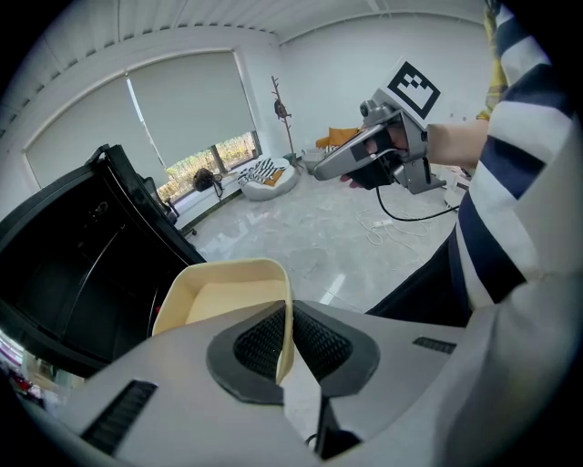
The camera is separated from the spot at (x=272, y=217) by 1.61 metres.
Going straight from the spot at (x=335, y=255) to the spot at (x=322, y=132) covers 2.73 metres.
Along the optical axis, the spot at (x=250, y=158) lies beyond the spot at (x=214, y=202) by 0.55 metres.
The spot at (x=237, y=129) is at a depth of 1.95 metres.
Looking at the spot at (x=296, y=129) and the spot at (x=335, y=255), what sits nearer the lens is the spot at (x=335, y=255).
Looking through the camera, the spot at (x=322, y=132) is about 2.47 metres away.
